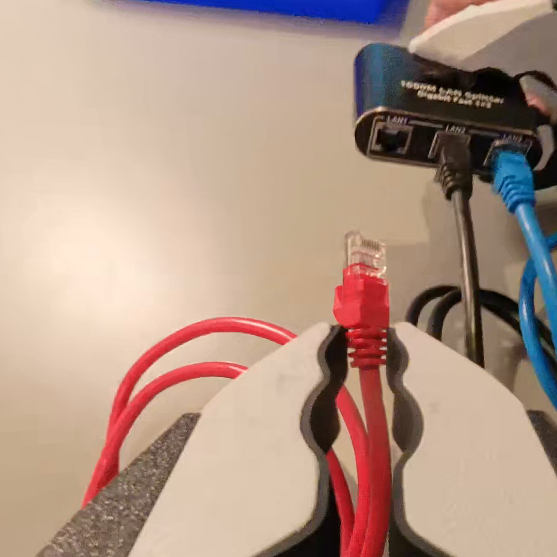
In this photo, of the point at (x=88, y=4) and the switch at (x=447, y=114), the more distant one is the point at (x=88, y=4).
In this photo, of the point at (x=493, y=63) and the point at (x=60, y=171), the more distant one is the point at (x=60, y=171).
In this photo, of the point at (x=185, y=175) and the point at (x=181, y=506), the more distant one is the point at (x=185, y=175).
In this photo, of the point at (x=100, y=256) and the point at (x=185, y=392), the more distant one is the point at (x=100, y=256).
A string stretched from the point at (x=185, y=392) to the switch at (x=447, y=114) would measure 17.6 cm.
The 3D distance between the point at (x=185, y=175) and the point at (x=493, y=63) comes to 21.1 cm.
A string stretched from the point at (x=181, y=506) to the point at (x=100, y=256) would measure 26.3 cm.
